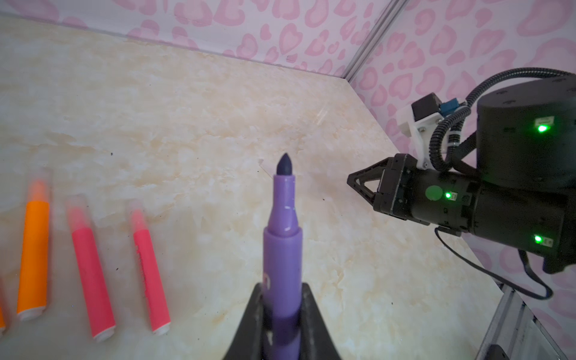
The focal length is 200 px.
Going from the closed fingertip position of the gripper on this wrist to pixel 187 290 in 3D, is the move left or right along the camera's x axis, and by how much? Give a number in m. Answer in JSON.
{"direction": "left", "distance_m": 0.101}

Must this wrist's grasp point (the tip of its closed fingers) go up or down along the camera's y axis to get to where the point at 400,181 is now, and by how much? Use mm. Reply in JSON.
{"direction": "up", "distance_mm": 49}

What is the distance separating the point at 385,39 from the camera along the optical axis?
0.65 metres

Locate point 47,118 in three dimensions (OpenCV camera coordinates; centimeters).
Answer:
(-28.9, -7.1, 25.0)

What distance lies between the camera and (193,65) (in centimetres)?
41.6

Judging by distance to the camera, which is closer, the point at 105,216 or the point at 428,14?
the point at 105,216

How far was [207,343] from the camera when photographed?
0.675ft

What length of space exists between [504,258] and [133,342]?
0.76m

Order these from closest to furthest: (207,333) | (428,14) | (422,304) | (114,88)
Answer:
(207,333), (114,88), (422,304), (428,14)

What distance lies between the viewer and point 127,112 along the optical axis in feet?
0.98

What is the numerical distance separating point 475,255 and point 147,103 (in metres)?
0.83

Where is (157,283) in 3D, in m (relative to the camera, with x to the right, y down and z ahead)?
(-0.124, 0.098, 0.204)

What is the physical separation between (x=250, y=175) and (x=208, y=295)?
0.17m

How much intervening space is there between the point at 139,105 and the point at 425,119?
0.40m

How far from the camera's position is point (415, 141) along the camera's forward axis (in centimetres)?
25.1

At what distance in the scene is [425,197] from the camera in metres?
0.22

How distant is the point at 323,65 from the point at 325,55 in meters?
0.03

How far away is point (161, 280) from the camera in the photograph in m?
0.22

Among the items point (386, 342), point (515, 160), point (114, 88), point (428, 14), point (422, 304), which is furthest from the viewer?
point (428, 14)

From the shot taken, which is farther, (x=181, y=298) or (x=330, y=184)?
(x=330, y=184)

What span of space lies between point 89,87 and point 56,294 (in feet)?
0.86

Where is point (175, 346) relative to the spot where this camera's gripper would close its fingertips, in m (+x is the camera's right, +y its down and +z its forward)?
(-0.100, 0.100, 0.101)

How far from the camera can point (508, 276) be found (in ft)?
1.64

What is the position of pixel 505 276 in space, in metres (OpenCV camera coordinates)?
(0.564, 0.225, 0.504)

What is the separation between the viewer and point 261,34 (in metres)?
0.52

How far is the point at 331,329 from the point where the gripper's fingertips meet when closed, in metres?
0.23
